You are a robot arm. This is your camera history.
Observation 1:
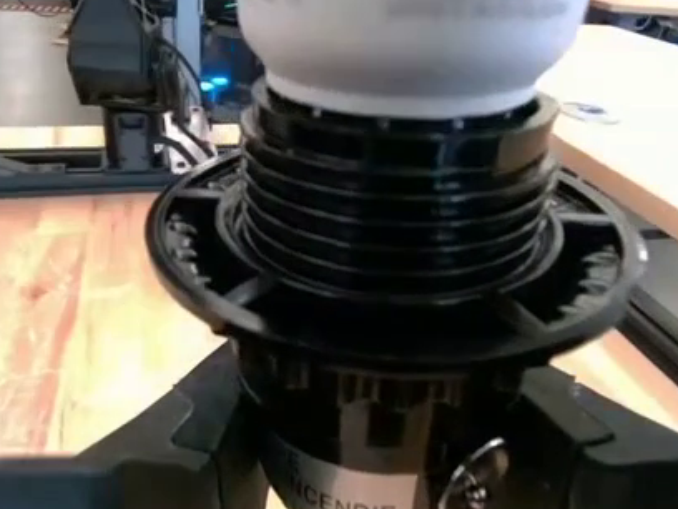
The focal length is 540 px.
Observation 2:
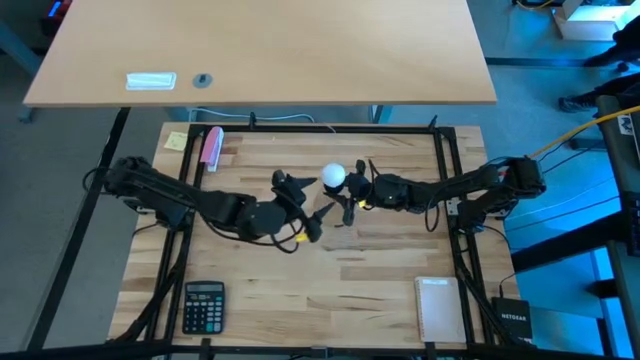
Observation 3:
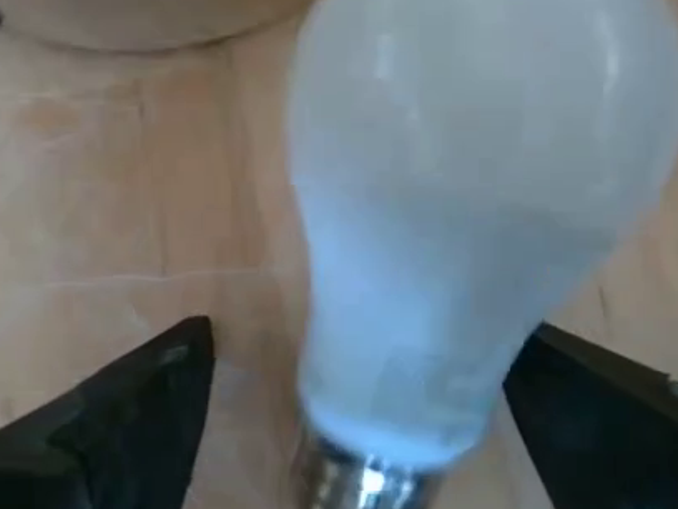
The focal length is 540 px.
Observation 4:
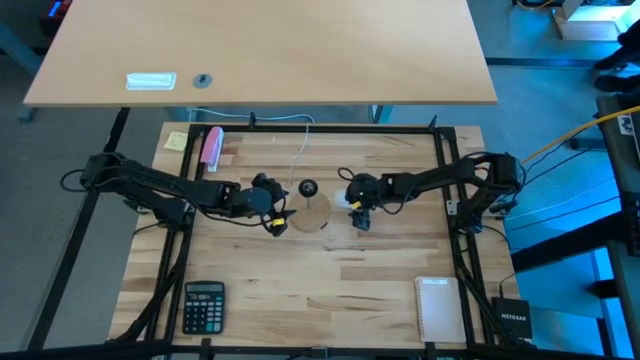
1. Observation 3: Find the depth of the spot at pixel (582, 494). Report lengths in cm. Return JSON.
{"result_cm": 8.2}
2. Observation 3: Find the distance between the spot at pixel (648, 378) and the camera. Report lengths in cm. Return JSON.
{"result_cm": 7.7}
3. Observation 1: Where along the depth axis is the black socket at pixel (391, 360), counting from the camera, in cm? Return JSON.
{"result_cm": 5.8}
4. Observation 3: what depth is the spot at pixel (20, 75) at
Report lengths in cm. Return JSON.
{"result_cm": 10.6}
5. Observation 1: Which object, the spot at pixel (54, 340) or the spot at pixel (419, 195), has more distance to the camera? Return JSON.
{"result": "spot at pixel (54, 340)"}
